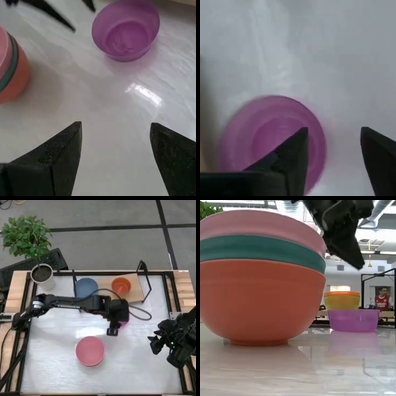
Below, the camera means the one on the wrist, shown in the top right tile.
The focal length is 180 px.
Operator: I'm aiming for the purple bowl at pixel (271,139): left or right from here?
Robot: Left
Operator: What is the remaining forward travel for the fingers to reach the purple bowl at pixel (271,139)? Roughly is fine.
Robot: 12 centimeters
